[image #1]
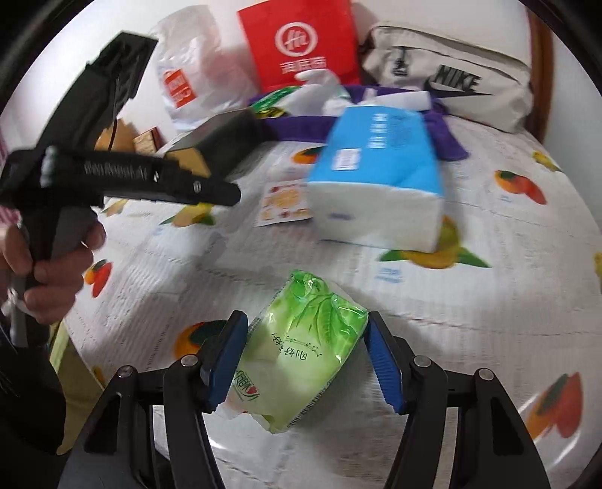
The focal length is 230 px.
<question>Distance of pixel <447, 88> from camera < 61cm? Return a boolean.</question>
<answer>true</answer>
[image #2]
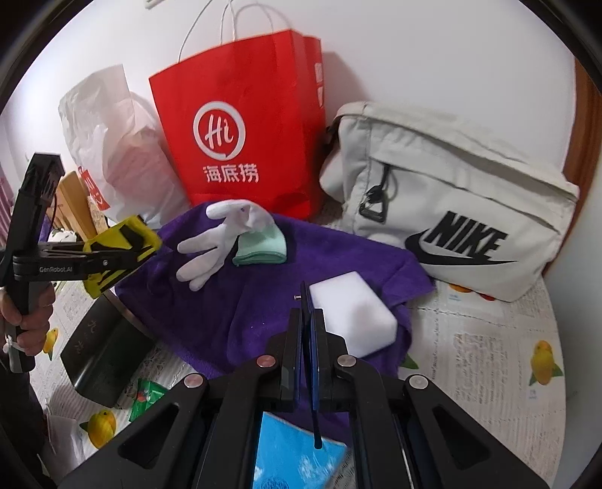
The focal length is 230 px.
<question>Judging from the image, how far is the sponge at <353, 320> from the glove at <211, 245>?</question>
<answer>around 19.4cm</answer>
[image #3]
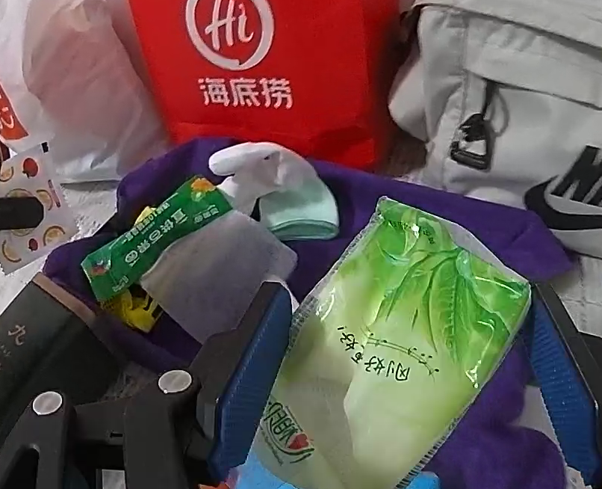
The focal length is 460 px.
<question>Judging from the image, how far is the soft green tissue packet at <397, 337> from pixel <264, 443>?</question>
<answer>around 4.4cm</answer>
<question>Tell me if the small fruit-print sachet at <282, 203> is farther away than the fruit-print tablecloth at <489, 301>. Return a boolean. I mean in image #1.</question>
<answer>true</answer>
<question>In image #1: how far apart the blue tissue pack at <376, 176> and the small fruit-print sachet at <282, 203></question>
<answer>around 10.9cm</answer>
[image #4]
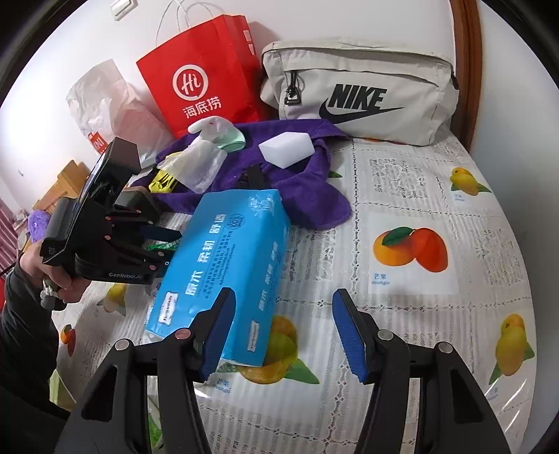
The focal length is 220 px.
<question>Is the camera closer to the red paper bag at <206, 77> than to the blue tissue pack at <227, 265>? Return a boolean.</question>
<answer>false</answer>
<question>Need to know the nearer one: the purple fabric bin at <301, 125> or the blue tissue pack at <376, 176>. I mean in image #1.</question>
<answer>the blue tissue pack</answer>
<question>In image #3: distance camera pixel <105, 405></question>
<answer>around 8.3cm</answer>
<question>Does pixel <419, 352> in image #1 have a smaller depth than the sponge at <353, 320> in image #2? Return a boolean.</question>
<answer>true</answer>
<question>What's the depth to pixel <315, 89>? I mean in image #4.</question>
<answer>around 28.2cm</answer>
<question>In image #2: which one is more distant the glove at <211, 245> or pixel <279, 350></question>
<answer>the glove at <211, 245></answer>
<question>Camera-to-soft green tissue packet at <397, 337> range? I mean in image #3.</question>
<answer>around 10.4cm</answer>
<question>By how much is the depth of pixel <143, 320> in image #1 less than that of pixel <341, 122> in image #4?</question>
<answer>14.7cm</answer>
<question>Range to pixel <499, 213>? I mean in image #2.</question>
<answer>around 17.4cm</answer>
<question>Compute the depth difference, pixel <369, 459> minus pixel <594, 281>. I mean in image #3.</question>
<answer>around -19.0cm</answer>
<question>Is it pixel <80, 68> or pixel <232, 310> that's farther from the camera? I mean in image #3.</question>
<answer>pixel <80, 68></answer>
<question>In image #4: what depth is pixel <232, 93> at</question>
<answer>around 34.2cm</answer>
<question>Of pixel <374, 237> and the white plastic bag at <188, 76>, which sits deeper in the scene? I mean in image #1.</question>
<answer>the white plastic bag at <188, 76></answer>
